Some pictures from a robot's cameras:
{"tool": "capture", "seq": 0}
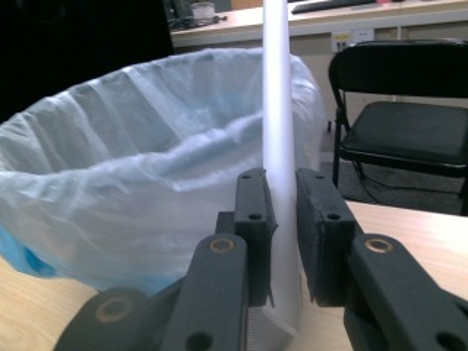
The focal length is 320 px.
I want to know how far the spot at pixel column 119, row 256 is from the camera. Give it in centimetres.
16.9 cm.

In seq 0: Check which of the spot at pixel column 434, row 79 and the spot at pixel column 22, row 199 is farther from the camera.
The spot at pixel column 434, row 79.

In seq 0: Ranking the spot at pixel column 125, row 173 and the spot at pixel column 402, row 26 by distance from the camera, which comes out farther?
The spot at pixel column 402, row 26.

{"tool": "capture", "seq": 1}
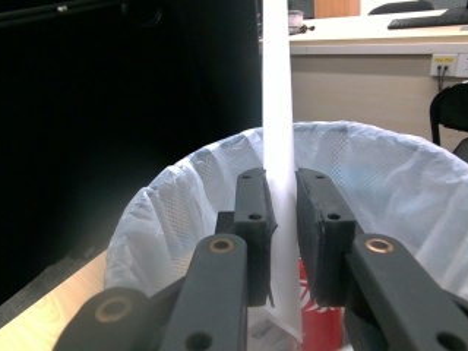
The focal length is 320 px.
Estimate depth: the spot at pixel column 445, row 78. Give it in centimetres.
121.5 cm.

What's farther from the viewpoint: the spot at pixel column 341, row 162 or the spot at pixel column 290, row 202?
The spot at pixel column 341, row 162.

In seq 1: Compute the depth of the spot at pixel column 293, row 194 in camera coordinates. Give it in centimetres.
10.5 cm.

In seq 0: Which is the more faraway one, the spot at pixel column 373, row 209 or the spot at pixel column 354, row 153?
The spot at pixel column 354, row 153.

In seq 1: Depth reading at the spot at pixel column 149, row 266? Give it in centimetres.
22.6 cm.

